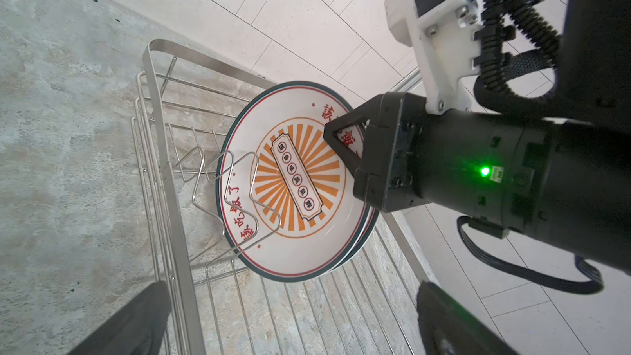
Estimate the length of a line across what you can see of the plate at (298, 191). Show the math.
True size ≈ 18.8 cm
Edge pixels: (269, 89), (309, 278)
Size in pixels = √((309 - 269)² + (278 - 89)²) = 193 px
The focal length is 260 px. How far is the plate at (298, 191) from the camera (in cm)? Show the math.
Distance from the camera = focal length · true size / size in pixels = 260 · 18.8 / 193 = 25.3 cm
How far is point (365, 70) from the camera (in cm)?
72.9
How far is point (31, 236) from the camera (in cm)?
18.7
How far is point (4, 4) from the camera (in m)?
0.26
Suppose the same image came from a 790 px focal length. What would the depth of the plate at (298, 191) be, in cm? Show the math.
Distance from the camera = focal length · true size / size in pixels = 790 · 18.8 / 193 = 77.0 cm
